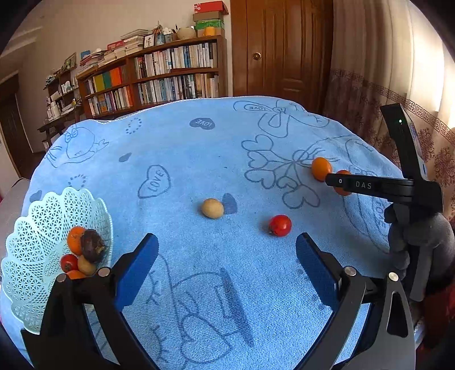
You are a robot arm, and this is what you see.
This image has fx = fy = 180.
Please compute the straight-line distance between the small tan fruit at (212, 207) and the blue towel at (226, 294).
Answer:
0.104 m
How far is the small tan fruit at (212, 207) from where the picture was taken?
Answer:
0.213 m
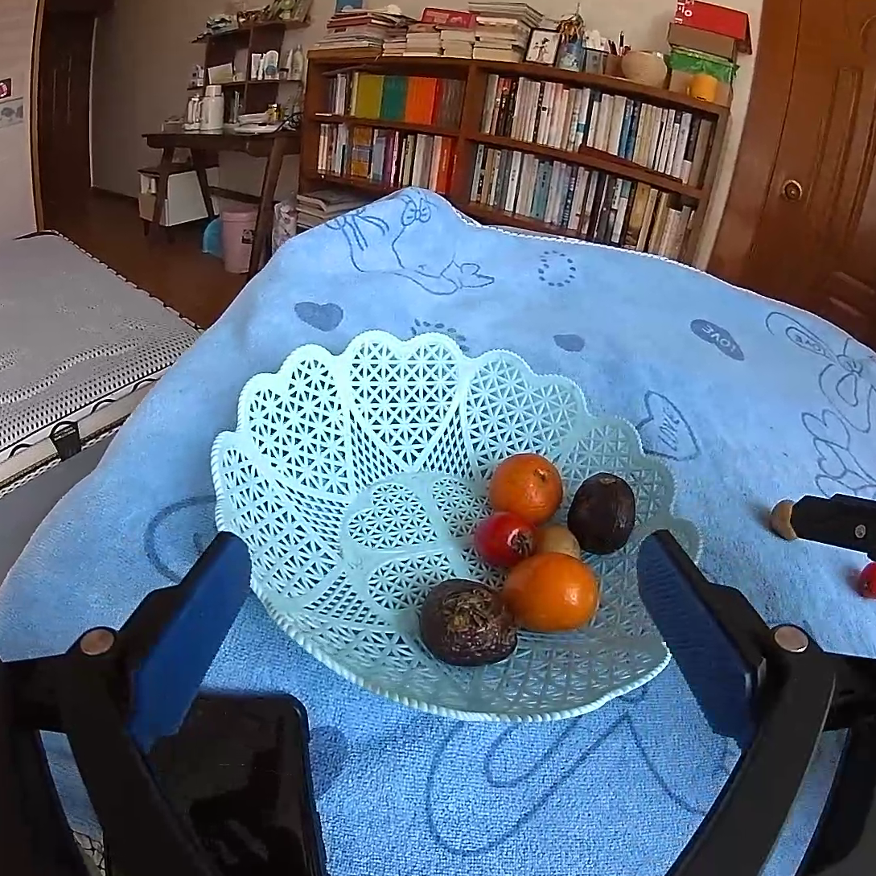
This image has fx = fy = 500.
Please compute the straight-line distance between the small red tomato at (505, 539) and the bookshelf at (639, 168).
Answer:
1.396 m
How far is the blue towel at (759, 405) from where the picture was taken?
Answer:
0.398 m
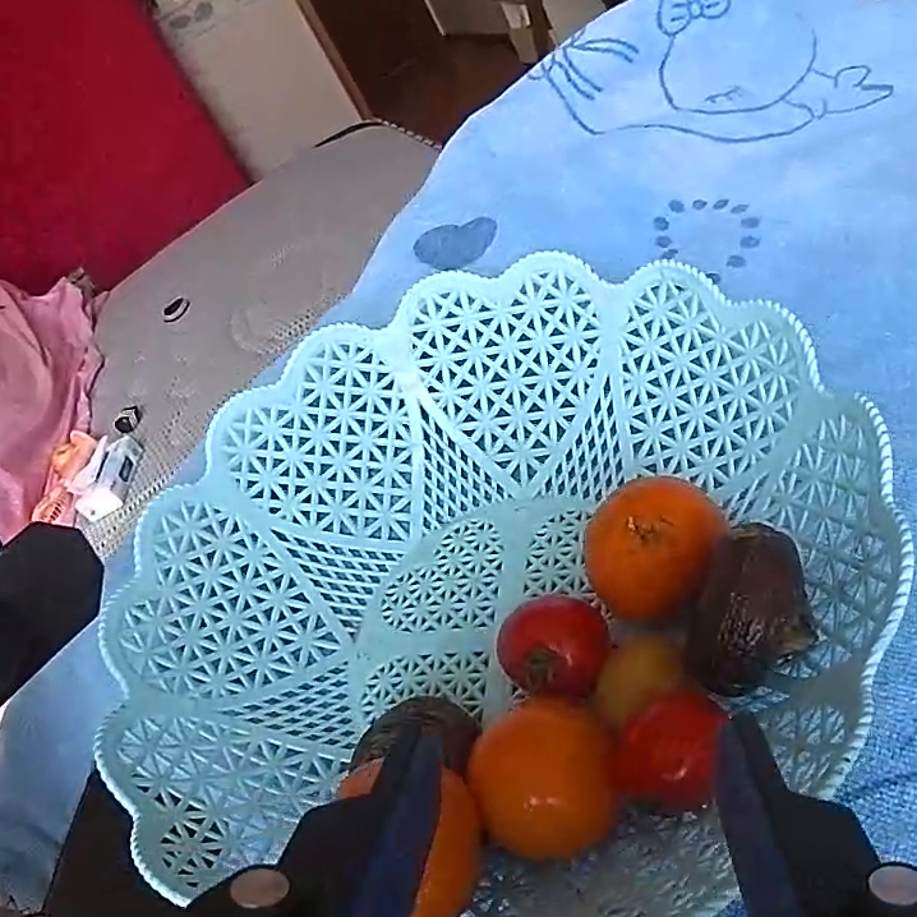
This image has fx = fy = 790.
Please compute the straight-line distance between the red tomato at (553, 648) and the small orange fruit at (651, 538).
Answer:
0.037 m
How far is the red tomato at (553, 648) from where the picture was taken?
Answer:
0.192 m
